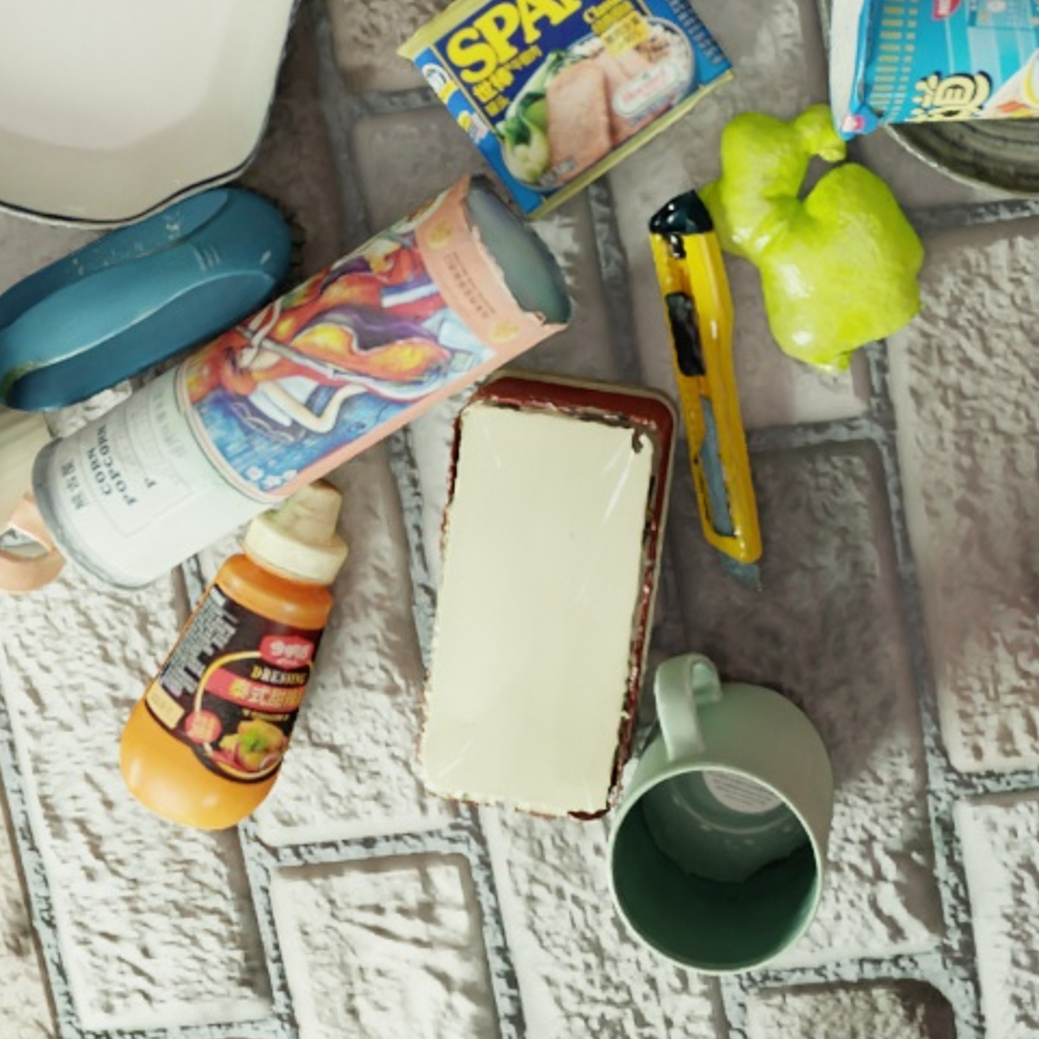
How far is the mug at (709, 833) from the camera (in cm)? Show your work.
Opposite edges: (705, 657), (705, 973)
True size parallel to the image plane ≈ 12.4 cm
Apparent size = 973 - 657 = 316 px
Focal length ≈ 1990 px
Distance = focal length · true size / apparent size = 1990 · 12.4 / 316 = 78.1 cm
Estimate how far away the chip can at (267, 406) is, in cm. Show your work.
Opposite edges: (56, 546), (540, 236)
True size parallel to the image plane ≈ 22.4 cm
Apparent size = √((540 - 56)² + (546 - 236)²) = 575 px
Distance = focal length · true size / apparent size = 1990 · 22.4 / 575 = 77.5 cm
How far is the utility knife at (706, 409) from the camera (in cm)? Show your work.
Opposite edges: (678, 195), (744, 577)
True size parallel to the image plane ≈ 15.4 cm
Apparent size = √((744 - 678)² + (577 - 195)²) = 388 px
Distance = focal length · true size / apparent size = 1990 · 15.4 / 388 = 79.0 cm
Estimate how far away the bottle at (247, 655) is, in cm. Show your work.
Opposite edges: (322, 480), (183, 826)
True size parallel to the image plane ≈ 15.4 cm
Apparent size = √((322 - 183)² + (826 - 480)²) = 373 px
Distance = focal length · true size / apparent size = 1990 · 15.4 / 373 = 82.2 cm
